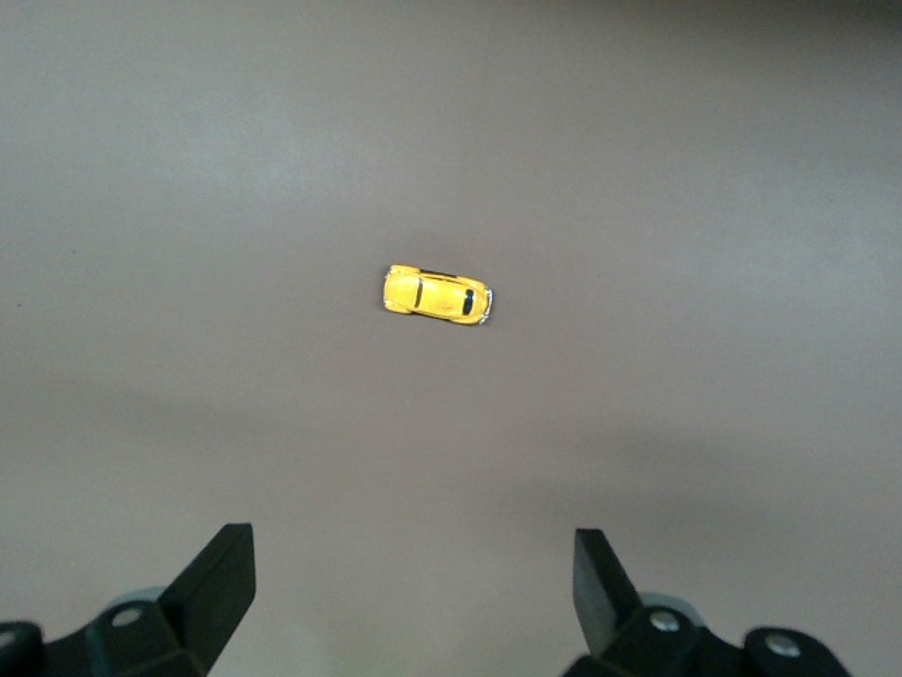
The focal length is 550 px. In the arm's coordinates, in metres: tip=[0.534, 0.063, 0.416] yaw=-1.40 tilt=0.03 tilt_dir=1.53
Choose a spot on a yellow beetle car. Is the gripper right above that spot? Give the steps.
Yellow beetle car: at (458, 299)
Where the gripper would land: (453, 353)
Offset right in the picture ≈ 0.008 m
Offset up in the picture ≈ 0.058 m
Picture right, in the arm's axes = (cos(yaw), sin(yaw)) = (cos(-1.40), sin(-1.40)) = (0.170, -0.985)
Picture up, in the arm's axes = (-sin(yaw), cos(yaw)) = (0.985, 0.170)
Move = offset right · picture right + offset up · picture up = 0.008 · (0.170, -0.985) + 0.058 · (0.985, 0.170) = (0.058, 0.002) m
New position = tip + move = (0.534, 0.063) + (0.058, 0.002) = (0.592, 0.065) m
Distance to move = √(0.058² + 0.002²) = 0.058 m
Lined up (within 0.02 m)? 0.058 ≥ 0.02, so no
